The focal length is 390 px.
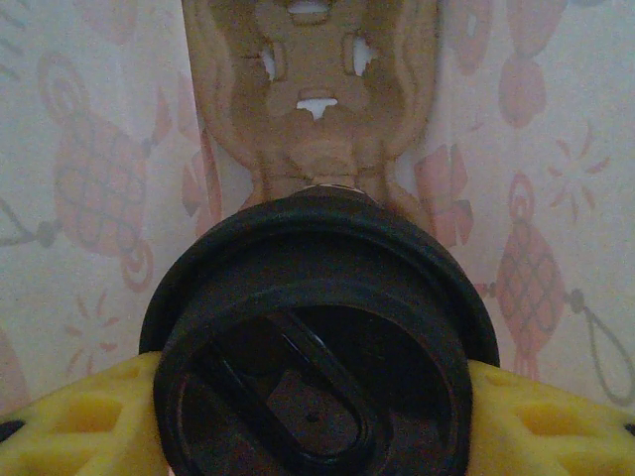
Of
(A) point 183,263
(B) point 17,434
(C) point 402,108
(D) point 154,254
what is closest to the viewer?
(B) point 17,434

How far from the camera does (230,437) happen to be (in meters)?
0.082

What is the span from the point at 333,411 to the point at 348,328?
20 millimetres

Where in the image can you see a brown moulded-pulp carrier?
(317, 119)

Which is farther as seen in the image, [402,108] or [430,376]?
[402,108]

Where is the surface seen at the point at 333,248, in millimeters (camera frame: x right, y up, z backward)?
(3, -3, -80)

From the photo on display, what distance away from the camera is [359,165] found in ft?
0.621

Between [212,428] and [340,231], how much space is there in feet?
0.161

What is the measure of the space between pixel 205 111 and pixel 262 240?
114 millimetres

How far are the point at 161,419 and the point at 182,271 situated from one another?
0.031 m

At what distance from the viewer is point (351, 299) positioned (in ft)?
0.227

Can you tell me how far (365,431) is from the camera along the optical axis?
8.3 cm

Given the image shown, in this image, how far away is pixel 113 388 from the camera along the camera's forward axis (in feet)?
0.246

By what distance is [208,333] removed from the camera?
0.071 m

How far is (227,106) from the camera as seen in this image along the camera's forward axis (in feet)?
0.589

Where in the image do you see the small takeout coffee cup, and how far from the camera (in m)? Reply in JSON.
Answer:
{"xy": [317, 288], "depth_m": 0.069}

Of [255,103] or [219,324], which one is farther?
[255,103]

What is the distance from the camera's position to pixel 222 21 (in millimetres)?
167

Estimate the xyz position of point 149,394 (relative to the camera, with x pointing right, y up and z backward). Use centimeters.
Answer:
(-3.4, -3.1, -7.5)

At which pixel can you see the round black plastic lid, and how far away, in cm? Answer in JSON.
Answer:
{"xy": [298, 398], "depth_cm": 8.3}
